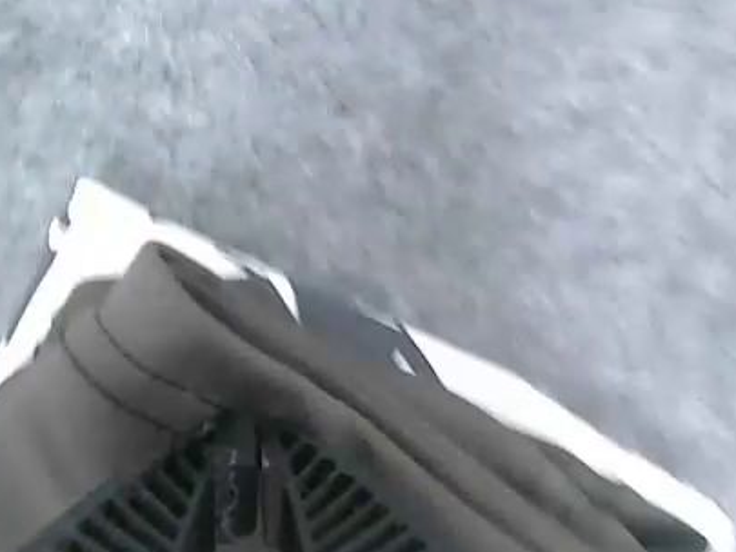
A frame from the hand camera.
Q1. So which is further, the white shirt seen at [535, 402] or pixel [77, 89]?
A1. the white shirt seen at [535, 402]

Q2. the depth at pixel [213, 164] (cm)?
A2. 16.5 centimeters

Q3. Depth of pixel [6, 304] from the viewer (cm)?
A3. 14.8 centimeters

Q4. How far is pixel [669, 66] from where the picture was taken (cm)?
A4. 21.3 centimeters

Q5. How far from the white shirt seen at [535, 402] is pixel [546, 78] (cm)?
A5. 7.6 centimeters

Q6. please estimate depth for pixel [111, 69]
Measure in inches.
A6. 6.2 inches

